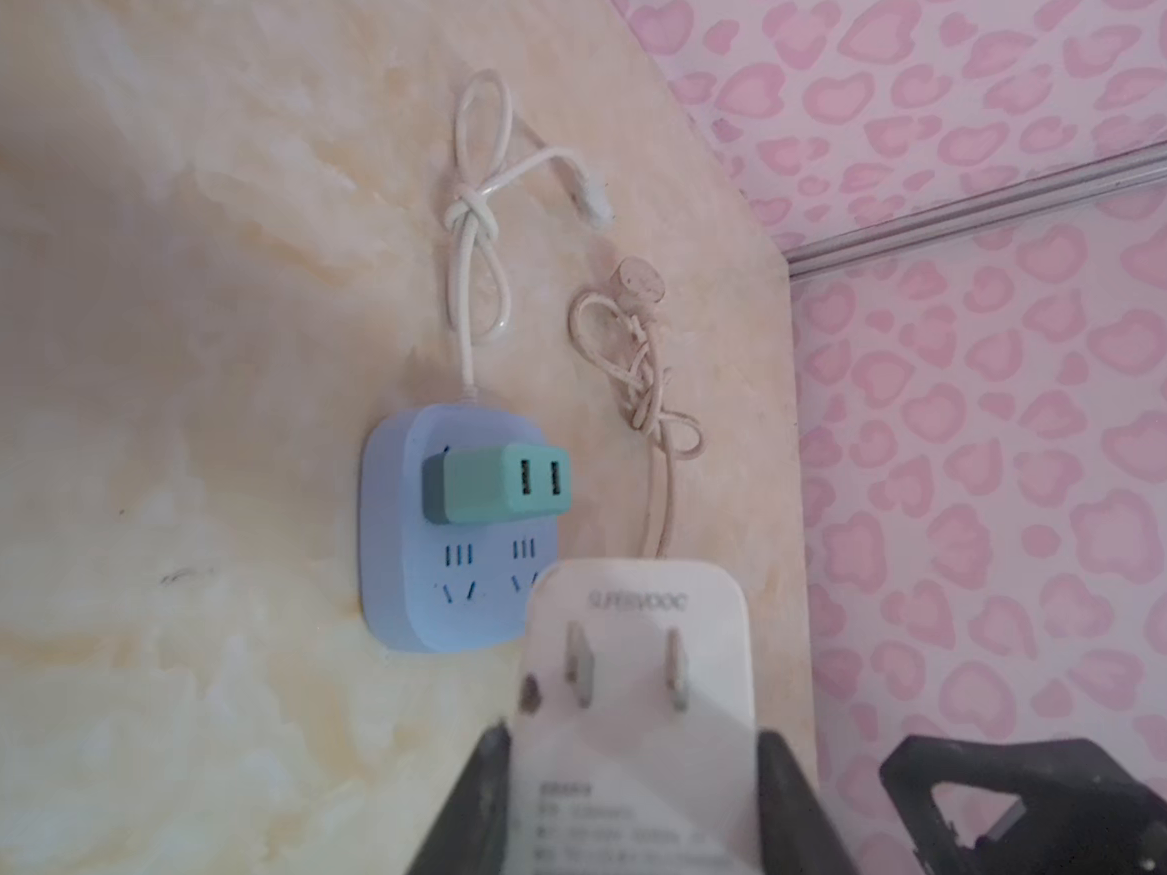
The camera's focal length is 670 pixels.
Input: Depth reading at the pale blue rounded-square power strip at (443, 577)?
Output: Measured from the camera, the pale blue rounded-square power strip at (443, 577) is 273 mm away.
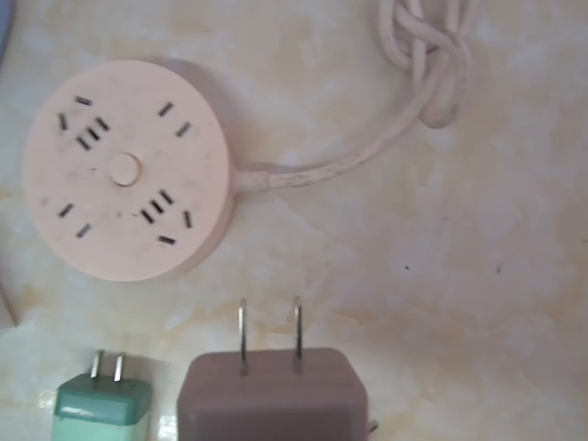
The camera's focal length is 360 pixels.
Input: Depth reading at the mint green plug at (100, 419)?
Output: Measured from the camera, the mint green plug at (100, 419) is 174 mm away.
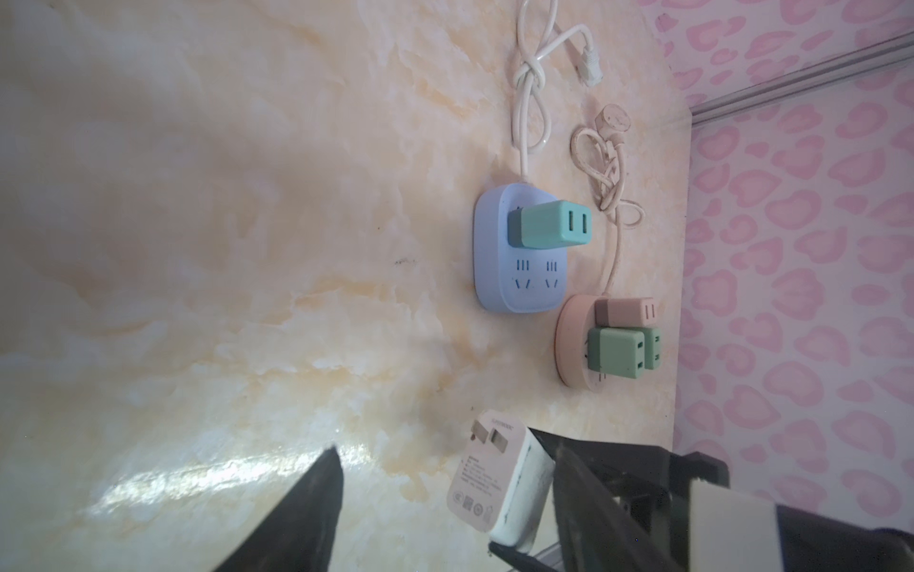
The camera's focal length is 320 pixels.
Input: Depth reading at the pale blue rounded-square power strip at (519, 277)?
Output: Measured from the camera, the pale blue rounded-square power strip at (519, 277) is 252 mm away.
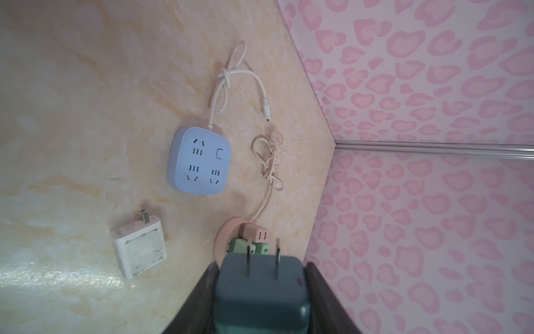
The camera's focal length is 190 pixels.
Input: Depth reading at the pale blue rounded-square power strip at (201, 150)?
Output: Measured from the camera, the pale blue rounded-square power strip at (201, 150) is 295 mm away.
